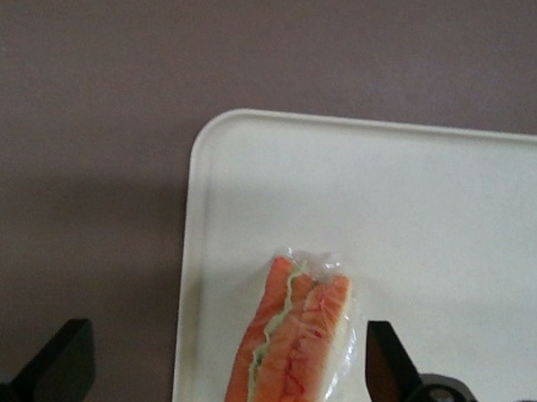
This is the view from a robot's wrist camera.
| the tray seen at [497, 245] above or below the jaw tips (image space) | above |
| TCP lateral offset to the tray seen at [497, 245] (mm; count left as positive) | -160 |
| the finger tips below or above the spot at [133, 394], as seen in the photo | above |
